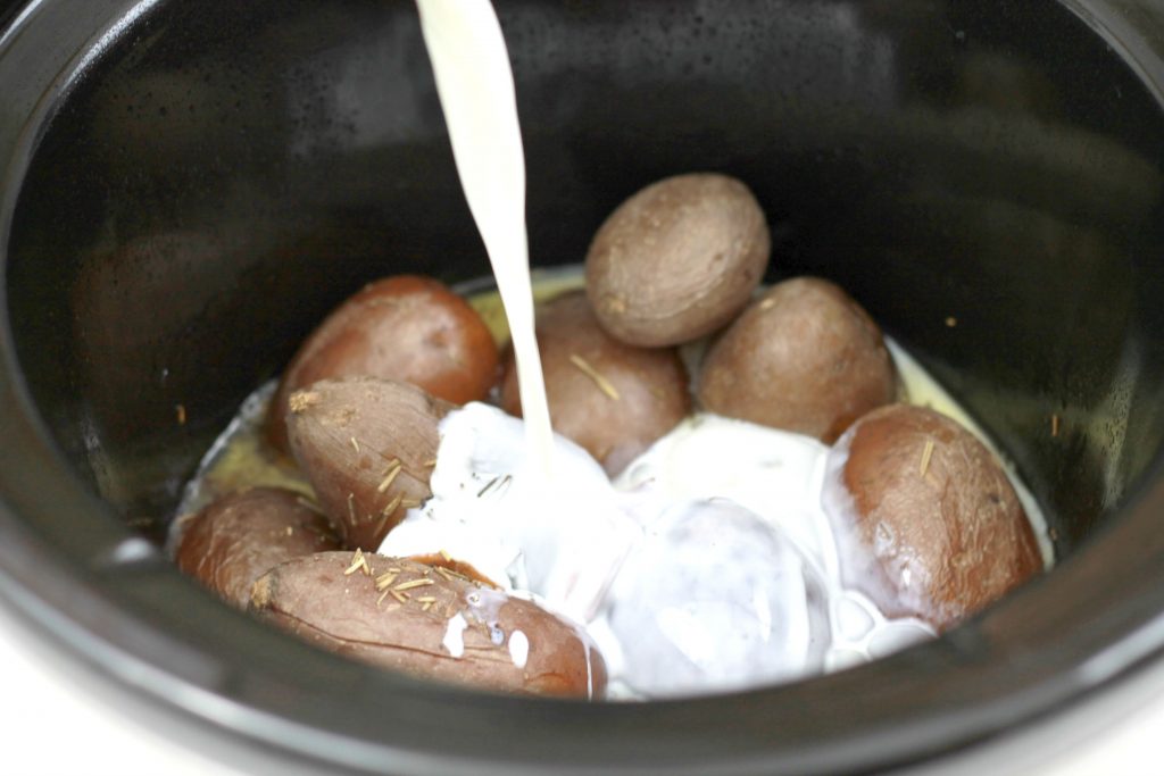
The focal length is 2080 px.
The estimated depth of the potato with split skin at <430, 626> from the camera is fifty-five centimetres.
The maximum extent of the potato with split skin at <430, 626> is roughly nine centimetres.
